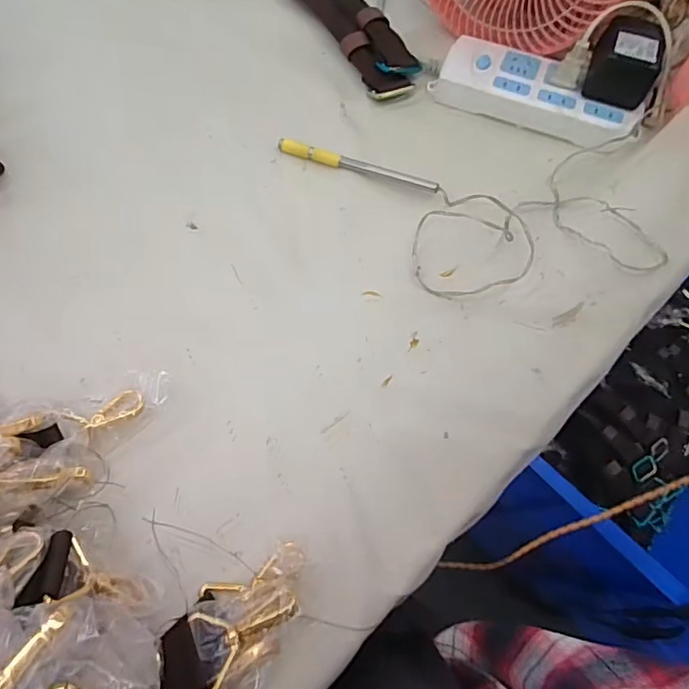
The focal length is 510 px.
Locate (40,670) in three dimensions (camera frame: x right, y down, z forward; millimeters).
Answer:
(-125, 133, 204)

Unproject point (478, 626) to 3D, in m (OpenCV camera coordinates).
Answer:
(0.084, 0.180, 0.339)

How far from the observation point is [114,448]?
331 millimetres

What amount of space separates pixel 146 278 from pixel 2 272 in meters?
0.117

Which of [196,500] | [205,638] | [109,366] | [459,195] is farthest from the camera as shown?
[459,195]

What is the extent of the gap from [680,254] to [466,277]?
0.572ft

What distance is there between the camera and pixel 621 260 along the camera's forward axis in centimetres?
41.9

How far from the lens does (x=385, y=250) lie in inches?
16.41

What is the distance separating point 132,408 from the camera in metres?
0.337

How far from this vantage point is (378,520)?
0.326m

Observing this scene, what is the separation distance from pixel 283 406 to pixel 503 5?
1.451 ft

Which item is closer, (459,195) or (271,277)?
(271,277)

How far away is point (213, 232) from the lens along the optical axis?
0.415 metres

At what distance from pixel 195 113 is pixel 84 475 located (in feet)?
1.122

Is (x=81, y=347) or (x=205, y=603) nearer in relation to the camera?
(x=205, y=603)

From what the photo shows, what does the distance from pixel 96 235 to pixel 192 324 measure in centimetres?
12.4

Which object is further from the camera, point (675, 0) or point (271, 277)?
point (675, 0)

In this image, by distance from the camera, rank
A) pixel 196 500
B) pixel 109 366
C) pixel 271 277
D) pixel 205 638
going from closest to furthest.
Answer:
pixel 205 638 < pixel 196 500 < pixel 109 366 < pixel 271 277

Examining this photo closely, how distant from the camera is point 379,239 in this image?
42.1cm

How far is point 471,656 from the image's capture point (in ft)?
1.103

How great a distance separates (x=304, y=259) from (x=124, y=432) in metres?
0.189

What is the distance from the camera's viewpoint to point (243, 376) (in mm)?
366

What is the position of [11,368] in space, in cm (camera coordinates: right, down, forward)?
(-24.4, 1.7, 35.4)
